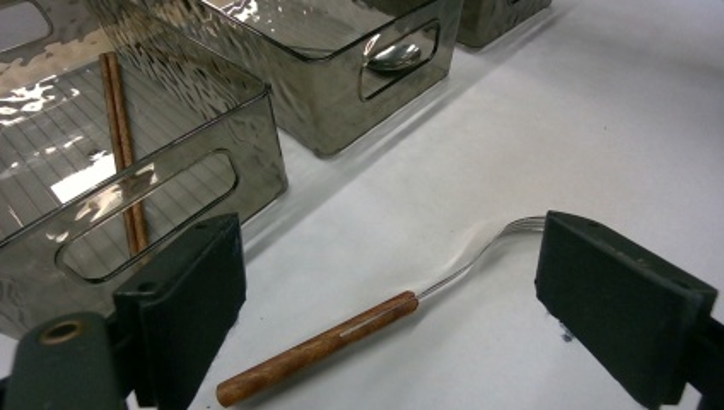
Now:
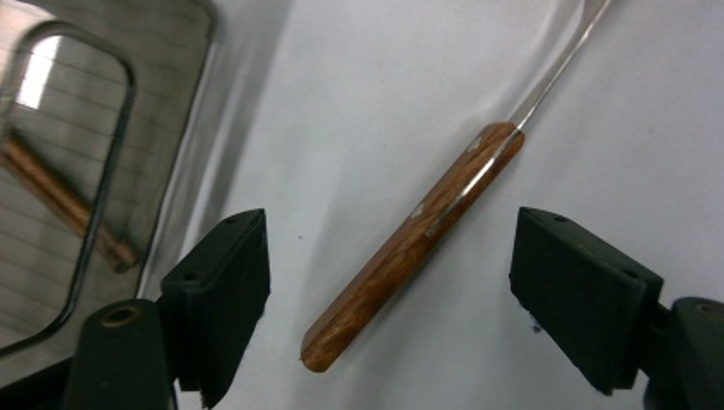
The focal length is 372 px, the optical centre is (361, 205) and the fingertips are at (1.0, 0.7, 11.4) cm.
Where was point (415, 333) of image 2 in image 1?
out of view
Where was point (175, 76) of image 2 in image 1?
[246, 204]
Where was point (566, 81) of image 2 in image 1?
[456, 292]
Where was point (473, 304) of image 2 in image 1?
out of view
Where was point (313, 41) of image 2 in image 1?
[328, 221]
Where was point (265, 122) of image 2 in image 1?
[280, 246]
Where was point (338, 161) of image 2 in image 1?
[310, 283]
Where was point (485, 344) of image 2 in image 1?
out of view
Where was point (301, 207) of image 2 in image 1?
[273, 301]
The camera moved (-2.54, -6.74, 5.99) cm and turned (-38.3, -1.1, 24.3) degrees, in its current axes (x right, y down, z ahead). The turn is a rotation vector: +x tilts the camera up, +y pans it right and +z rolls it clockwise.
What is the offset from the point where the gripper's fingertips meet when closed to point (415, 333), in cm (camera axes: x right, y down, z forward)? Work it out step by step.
Match in image 1: out of view, so can't triangulate
Depth by eye: about 12.9 cm
Right of the camera = (x - centre x) * depth / focal length = (415 - 361) * 12.9 / 372 = 1.9 cm
Down from the camera = (y - centre y) * depth / focal length = (333 - 205) * 12.9 / 372 = 4.4 cm
From the fingertips = (right, down, depth) - fingertips = (1.9, 4.4, 12.9) - (1.0, 0.7, 11.4) = (0.9, 3.7, 1.5) cm
If I closed now, would that point be between the fingertips? no
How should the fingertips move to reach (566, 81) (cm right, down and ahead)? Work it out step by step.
Match in image 1: (456, 292)
Lens distortion: small
Without the rotation = (456, 292) rotated by (38.3, 1.1, -24.3) degrees = (448, -19)
Shift in x = 448 - 566 = -118 px
Pixels from centre = 448 - 361 = 87 px
Depth = (focal length * move right - pixels from centre * move ahead) / shift = (372 * (-2.54) - 87 * 5.99) / (-118) = (-944.88 - 521.13) / (-118) = -1466.01 / (-118) = 12.4 cm
Right of the camera = (x - centre x) * depth / focal length = (566 - 361) * 12.4 / 372 = 6.8 cm
Down from the camera = (y - centre y) * depth / focal length = (81 - 205) * 12.4 / 372 = -4.1 cm
From the fingertips = (right, down, depth) - fingertips = (6.8, -4.1, 12.4) - (1.0, 0.7, 11.4) = (5.8, -4.8, 1.0) cm
If I closed now, would that point be between the fingertips? no
